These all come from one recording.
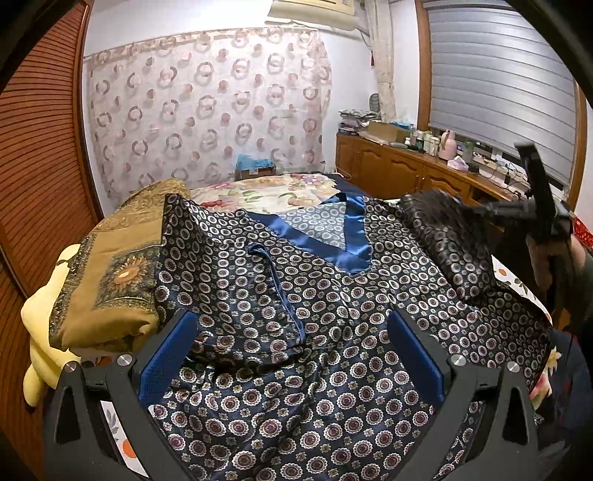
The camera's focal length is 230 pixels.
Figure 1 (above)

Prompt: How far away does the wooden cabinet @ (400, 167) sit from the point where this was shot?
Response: About 144.8 cm from the camera.

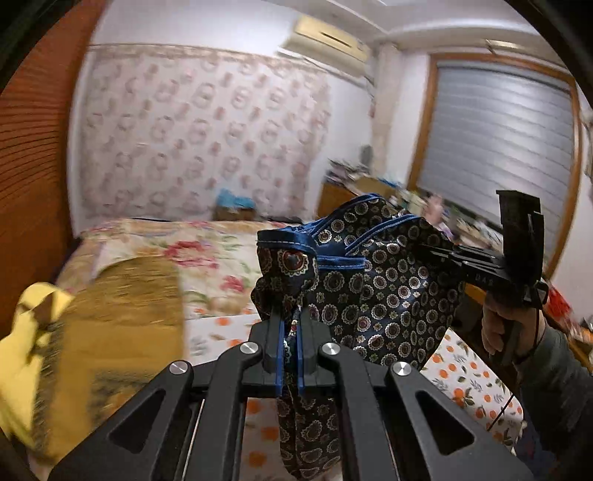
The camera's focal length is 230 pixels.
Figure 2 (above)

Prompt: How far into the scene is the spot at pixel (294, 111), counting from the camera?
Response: The camera is 173.7 cm from the spot at pixel (294, 111).

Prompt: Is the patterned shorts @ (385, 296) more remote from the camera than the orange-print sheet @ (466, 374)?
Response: No.

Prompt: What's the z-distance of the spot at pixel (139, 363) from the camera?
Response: The spot at pixel (139, 363) sits about 17.2 cm away.

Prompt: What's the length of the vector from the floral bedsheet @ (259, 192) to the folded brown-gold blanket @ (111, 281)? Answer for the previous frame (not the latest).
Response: Looks like 104.6 cm.

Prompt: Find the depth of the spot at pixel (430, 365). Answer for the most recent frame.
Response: Approximately 30.5 cm.

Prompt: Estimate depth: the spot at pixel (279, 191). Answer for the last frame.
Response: Its depth is about 203.4 cm.

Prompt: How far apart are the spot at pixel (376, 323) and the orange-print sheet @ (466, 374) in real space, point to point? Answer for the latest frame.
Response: Roughly 33.7 cm.

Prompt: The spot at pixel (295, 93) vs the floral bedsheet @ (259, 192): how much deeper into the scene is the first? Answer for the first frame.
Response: Looks like 50.6 cm.

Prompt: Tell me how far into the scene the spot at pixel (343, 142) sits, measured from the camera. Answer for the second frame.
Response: The camera is 206.6 cm from the spot at pixel (343, 142).

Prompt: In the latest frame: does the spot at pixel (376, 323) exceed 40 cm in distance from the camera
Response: No.

